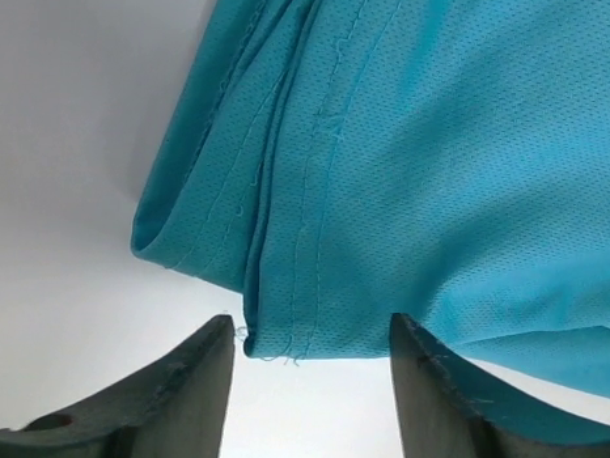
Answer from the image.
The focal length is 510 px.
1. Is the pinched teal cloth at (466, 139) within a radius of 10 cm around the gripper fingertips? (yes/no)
Yes.
